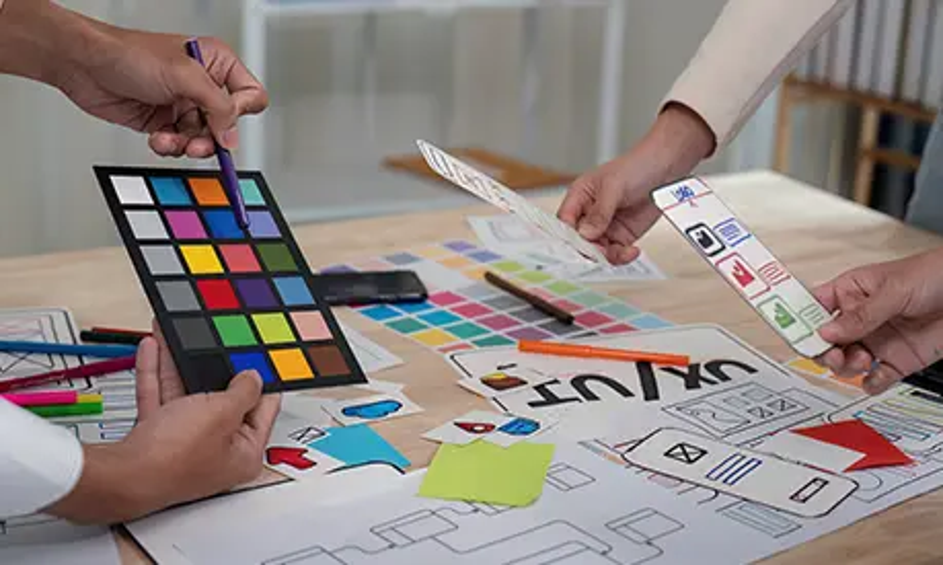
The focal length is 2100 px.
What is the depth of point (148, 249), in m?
1.48
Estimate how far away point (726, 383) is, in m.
1.58
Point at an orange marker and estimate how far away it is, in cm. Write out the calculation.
Position in the image: (600, 354)
Edge pixels: (518, 346), (689, 362)
Size in pixels = √((689 - 518)² + (362 - 346)²) = 172 px
Actual size ≈ 13.2 cm
Distance = focal length · actual size / size in pixels = 2100 · 13.2 / 172 = 161.2 cm
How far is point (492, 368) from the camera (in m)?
1.58
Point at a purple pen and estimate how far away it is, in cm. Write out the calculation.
Position in the image: (222, 155)
Edge pixels: (190, 40), (245, 229)
Size in pixels = √((245 - 190)² + (229 - 40)²) = 197 px
Actual size ≈ 14.6 cm
Distance = focal length · actual size / size in pixels = 2100 · 14.6 / 197 = 155.6 cm
